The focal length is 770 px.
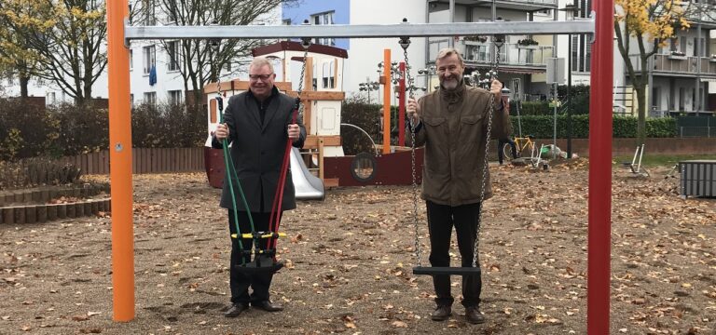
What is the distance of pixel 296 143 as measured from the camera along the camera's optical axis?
17.1ft

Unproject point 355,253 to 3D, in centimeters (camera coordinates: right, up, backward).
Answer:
(-2, -88, -782)

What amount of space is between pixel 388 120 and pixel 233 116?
33.1ft

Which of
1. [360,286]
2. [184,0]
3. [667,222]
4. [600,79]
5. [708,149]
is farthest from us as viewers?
[708,149]

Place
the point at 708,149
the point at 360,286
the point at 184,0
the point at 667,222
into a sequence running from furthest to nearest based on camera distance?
the point at 708,149 → the point at 184,0 → the point at 667,222 → the point at 360,286

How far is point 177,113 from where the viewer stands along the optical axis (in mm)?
20641

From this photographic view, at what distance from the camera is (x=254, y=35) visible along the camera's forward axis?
491 cm

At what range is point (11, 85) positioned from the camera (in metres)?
35.8

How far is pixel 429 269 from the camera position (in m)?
4.70

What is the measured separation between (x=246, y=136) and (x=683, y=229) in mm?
6709

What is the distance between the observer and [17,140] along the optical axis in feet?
59.3

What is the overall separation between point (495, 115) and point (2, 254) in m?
5.48

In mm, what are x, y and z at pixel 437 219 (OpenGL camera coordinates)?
(518, -336, -4996)

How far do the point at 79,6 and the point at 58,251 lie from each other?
51.7 ft

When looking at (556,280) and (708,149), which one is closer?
(556,280)

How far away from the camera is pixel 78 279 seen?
657cm

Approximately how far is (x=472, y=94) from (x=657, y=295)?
245 centimetres

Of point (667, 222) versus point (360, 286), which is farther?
point (667, 222)

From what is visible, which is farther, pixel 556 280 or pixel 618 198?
pixel 618 198

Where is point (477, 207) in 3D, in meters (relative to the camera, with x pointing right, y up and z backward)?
(0.77, -0.26, -4.95)

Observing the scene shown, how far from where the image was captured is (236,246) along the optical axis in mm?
5090

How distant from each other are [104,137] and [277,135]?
1523 centimetres

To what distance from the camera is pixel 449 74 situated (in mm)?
4793
